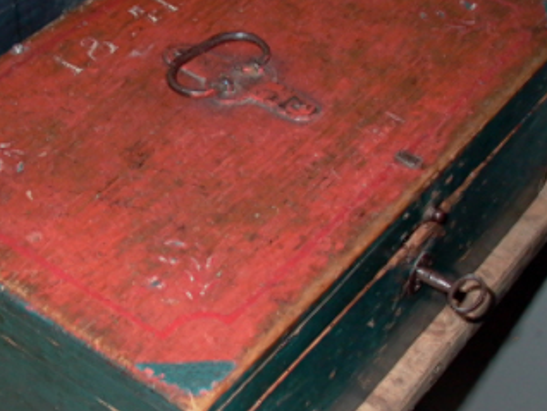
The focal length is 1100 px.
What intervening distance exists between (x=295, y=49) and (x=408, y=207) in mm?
187

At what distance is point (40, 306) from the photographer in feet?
2.27

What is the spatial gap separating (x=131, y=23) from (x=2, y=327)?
12.2 inches

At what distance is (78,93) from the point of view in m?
0.84

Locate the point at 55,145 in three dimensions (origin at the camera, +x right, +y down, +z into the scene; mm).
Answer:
(-160, -44, 802)

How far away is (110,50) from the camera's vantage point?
2.91 feet

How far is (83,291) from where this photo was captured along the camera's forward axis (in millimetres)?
705

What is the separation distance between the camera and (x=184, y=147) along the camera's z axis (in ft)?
2.67

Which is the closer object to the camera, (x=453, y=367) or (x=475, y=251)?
(x=475, y=251)

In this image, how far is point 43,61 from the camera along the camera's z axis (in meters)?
0.87

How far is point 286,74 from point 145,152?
147 mm

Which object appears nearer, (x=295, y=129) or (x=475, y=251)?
(x=295, y=129)

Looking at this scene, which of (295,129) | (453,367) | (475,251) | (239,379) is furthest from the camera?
(453,367)

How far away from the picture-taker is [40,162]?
2.58 feet

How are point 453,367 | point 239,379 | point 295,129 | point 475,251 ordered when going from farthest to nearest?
point 453,367 → point 475,251 → point 295,129 → point 239,379

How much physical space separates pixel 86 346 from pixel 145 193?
0.14 meters

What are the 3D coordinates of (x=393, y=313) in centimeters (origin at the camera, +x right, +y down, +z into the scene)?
(9, 8, 87)

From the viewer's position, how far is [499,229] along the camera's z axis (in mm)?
1023

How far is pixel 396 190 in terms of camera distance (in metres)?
0.80

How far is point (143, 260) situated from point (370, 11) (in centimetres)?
35

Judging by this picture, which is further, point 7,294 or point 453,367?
point 453,367

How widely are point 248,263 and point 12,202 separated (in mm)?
171

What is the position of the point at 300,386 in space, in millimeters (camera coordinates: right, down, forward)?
(18, 125, 763)
